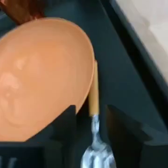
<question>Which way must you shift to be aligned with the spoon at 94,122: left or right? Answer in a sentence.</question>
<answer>The spoon at 94,122 lies to the gripper's right.</answer>
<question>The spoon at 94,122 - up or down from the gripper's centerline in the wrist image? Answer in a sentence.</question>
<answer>In my own camera frame, to point at the spoon at 94,122 I have to go down.</answer>
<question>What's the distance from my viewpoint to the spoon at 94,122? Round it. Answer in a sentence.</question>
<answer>The spoon at 94,122 is at a depth of 22cm.</answer>
